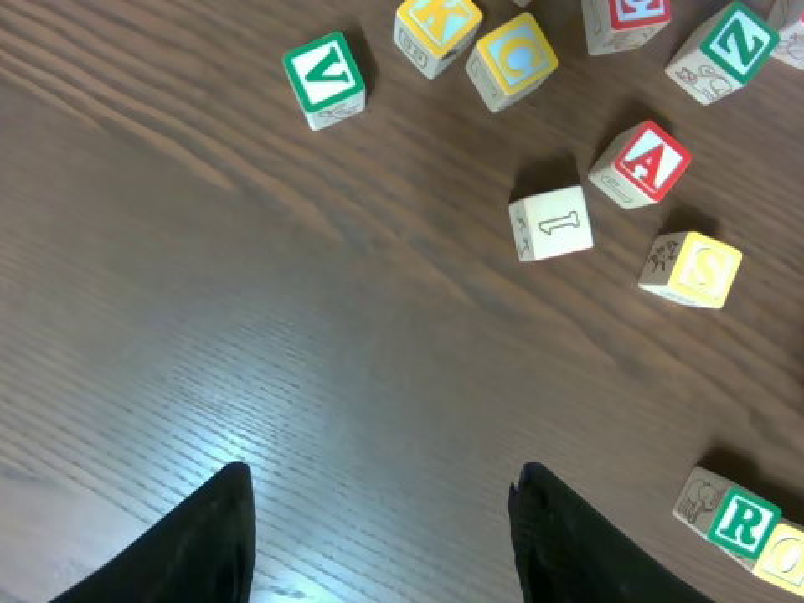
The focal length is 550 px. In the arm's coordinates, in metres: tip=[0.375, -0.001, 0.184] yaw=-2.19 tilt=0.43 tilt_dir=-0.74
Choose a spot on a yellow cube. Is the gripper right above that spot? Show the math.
Yellow cube: pixel (794, 553)
Where the gripper would land: (356, 356)
Offset right in the image ≈ 0.217 m
Offset up in the image ≈ -0.095 m
Image right, in the arm's axes = (cos(yaw), sin(yaw)) = (cos(-2.19), sin(-2.19)) = (-0.580, -0.814)
Image up, in the arm's axes = (-sin(yaw), cos(yaw)) = (0.814, -0.580)
Move = offset right × image right + offset up × image up = 0.217 × (-0.580, -0.814) + (-0.095) × (0.814, -0.580) = (-0.203, -0.122) m
New position = tip + move = (0.375, -0.001) + (-0.203, -0.122) = (0.172, -0.123) m
Length of the move = √((-0.203)² + (-0.122)²) = 0.237 m
Lined up (within 0.02 m)? 0.237 ≥ 0.02, so no
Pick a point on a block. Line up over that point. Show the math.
Block: pixel (511, 66)
Where the gripper would land: (356, 356)
Offset right in the image ≈ 0.070 m
Offset up in the image ≈ 0.140 m
Image right, in the arm's axes = (cos(yaw), sin(yaw)) = (cos(-2.19), sin(-2.19)) = (-0.580, -0.814)
Image up, in the arm's axes = (-sin(yaw), cos(yaw)) = (0.814, -0.580)
Move = offset right × image right + offset up × image up = 0.070 × (-0.580, -0.814) + 0.140 × (0.814, -0.580) = (0.073, -0.138) m
New position = tip + move = (0.375, -0.001) + (0.073, -0.138) = (0.448, -0.139) m
Length of the move = √(0.073² + (-0.138)²) = 0.156 m
Lined up before moving (within 0.02 m)? 0.156 ≥ 0.02, so no
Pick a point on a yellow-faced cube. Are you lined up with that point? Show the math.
Yellow-faced cube: pixel (694, 265)
Where the gripper would land: (356, 356)
Offset right in the image ≈ 0.160 m
Offset up in the image ≈ 0.048 m
Image right, in the arm's axes = (cos(yaw), sin(yaw)) = (cos(-2.19), sin(-2.19)) = (-0.580, -0.814)
Image up, in the arm's axes = (-sin(yaw), cos(yaw)) = (0.814, -0.580)
Move = offset right × image right + offset up × image up = 0.160 × (-0.580, -0.814) + 0.048 × (0.814, -0.580) = (-0.054, -0.158) m
New position = tip + move = (0.375, -0.001) + (-0.054, -0.158) = (0.321, -0.159) m
Length of the move = √((-0.054)² + (-0.158)²) = 0.167 m
Lined up (within 0.02 m)? 0.167 ≥ 0.02, so no
